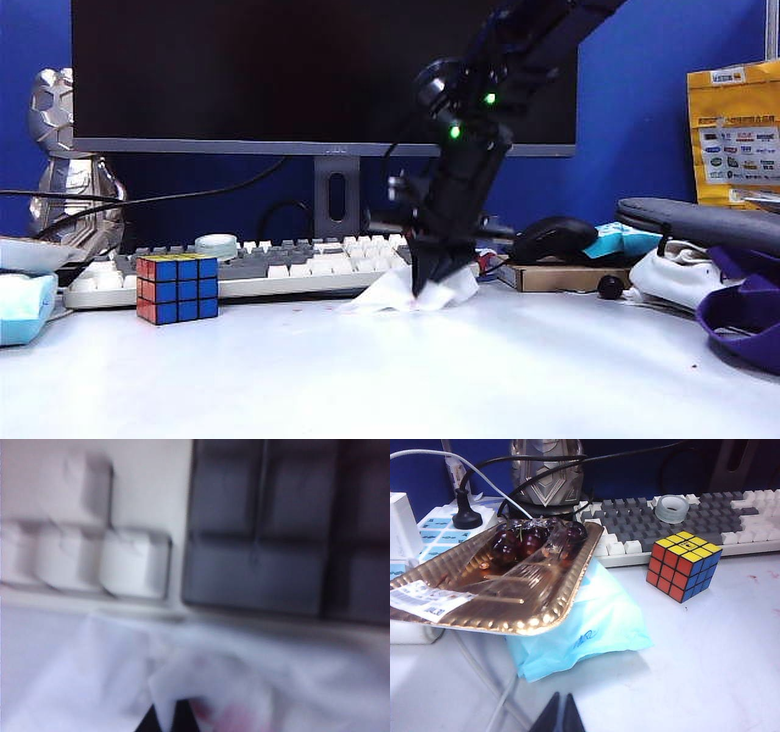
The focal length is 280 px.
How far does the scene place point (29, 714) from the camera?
11.9 cm

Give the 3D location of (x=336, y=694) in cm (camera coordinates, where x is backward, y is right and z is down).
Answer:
(-9.9, 4.9, 3.9)

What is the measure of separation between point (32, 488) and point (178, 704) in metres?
0.08

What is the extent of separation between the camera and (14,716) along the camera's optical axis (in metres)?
0.12

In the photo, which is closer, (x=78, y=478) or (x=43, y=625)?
(x=78, y=478)

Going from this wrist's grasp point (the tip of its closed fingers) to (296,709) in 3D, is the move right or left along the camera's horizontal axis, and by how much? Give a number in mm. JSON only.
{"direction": "right", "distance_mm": 45}

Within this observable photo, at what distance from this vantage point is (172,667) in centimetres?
10.2

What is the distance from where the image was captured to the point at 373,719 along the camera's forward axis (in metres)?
0.10

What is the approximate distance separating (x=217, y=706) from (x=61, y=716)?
0.215 feet

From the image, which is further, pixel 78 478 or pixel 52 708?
pixel 52 708

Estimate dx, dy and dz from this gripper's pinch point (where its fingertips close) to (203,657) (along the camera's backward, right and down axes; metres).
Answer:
(-0.005, 0.011, -0.011)

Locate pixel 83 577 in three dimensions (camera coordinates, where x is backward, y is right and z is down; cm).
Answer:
(-8.5, -3.5, -0.2)

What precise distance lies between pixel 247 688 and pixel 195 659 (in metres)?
0.02

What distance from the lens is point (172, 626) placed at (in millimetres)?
106

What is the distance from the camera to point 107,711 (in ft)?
0.35

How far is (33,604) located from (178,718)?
0.276ft

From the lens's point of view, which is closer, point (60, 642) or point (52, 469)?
point (52, 469)

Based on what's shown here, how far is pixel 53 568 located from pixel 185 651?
52 millimetres

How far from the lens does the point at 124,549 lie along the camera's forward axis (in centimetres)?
8.3

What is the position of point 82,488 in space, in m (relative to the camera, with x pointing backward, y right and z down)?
(-0.082, -0.034, -0.028)

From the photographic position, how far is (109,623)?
11.3 cm

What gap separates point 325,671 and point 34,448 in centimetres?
12.1

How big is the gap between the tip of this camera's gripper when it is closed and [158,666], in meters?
0.01

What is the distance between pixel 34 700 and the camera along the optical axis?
11.9cm
